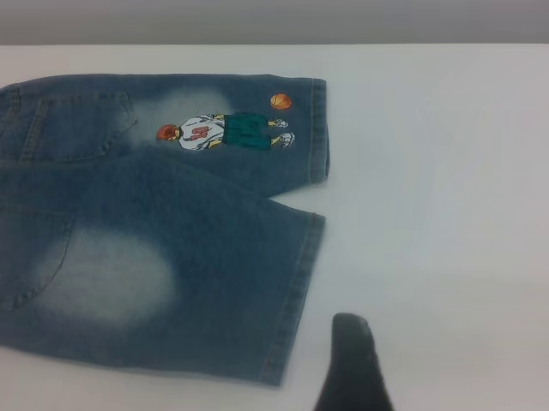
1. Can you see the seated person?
no
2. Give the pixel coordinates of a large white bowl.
There isn't a large white bowl in this view.
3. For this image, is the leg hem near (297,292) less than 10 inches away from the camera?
no
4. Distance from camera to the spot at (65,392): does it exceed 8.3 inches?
yes
